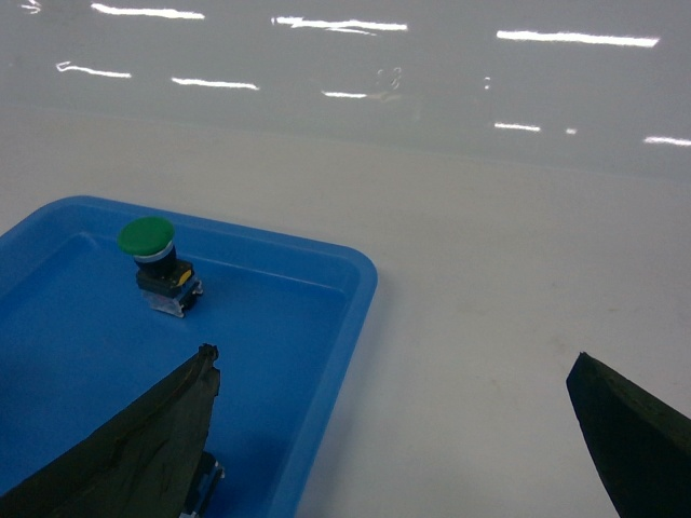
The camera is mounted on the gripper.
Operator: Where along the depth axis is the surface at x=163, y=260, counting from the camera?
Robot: ~12.1 inches
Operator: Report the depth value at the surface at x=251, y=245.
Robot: ~14.4 inches
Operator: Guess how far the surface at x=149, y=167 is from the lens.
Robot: ~19.9 inches
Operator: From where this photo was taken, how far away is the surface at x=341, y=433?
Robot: ~11.0 inches
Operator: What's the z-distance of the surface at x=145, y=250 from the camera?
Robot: ~11.6 inches
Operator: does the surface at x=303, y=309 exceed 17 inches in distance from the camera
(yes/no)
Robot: No
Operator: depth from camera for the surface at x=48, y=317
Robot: ~13.6 inches
